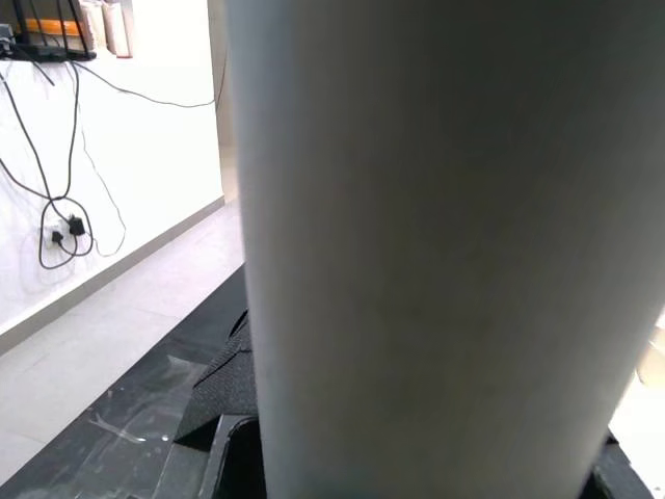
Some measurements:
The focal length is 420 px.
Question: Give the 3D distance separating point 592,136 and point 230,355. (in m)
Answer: About 0.066 m.

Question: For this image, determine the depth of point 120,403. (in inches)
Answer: About 11.5 in.

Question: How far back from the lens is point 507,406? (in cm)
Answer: About 5.4 cm.

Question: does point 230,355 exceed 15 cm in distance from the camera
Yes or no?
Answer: No.

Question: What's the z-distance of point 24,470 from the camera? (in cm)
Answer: About 24.7 cm.

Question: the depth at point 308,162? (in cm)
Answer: About 4.7 cm.

